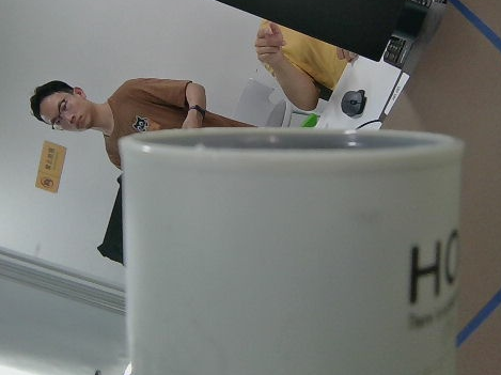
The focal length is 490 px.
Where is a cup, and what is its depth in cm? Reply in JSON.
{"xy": [293, 251], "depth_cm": 10.0}
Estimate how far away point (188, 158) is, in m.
0.106
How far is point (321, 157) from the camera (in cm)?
10.3
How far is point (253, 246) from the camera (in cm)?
10.0
